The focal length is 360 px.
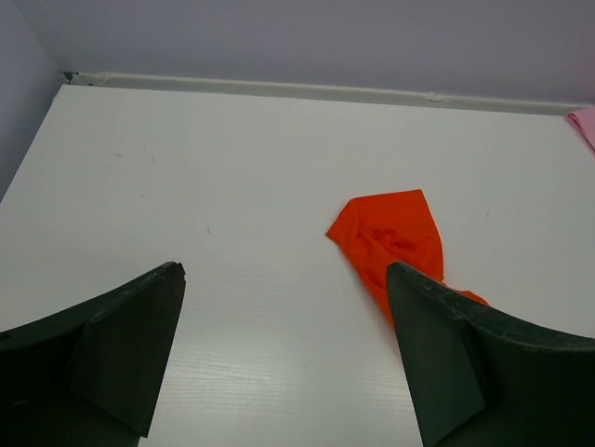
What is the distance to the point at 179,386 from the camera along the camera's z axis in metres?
0.372

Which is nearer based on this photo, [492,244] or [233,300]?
[233,300]

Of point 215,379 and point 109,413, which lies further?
point 215,379

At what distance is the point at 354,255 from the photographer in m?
0.439

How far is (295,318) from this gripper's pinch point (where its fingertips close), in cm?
27.1

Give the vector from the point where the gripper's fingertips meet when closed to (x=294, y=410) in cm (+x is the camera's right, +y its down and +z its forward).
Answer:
(0.0, 16.6, 21.4)

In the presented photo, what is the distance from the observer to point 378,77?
577 mm

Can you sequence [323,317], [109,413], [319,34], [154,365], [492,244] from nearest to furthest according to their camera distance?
[109,413], [154,365], [323,317], [492,244], [319,34]

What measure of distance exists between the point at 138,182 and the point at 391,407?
1.362 ft

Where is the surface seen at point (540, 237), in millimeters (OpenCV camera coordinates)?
(310, 11, 464)

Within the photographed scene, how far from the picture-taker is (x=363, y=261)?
1.429 feet

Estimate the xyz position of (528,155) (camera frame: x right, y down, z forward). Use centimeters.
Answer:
(33.4, -10.8, 52.7)

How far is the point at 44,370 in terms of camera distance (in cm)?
6.9

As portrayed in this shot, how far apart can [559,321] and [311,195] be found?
327mm

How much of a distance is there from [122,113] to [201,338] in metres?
0.372

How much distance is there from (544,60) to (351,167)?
328 mm

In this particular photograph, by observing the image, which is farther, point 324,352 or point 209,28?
point 209,28

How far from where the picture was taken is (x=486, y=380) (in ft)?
0.235

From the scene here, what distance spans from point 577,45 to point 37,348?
2.233 ft

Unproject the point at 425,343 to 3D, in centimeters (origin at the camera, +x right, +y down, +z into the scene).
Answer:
(3.7, 3.3, 10.6)

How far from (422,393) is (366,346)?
0.297m

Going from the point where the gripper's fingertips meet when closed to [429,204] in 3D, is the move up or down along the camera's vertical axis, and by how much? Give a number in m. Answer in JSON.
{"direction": "up", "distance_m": 0.049}

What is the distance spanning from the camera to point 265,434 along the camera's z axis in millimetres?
353

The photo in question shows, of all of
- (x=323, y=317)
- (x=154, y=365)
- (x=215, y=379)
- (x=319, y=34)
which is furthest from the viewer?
(x=319, y=34)

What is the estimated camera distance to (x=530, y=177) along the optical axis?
50.8 cm

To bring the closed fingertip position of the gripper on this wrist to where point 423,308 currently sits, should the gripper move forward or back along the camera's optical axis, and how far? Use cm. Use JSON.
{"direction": "back", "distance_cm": 4.3}

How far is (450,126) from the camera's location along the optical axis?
551mm
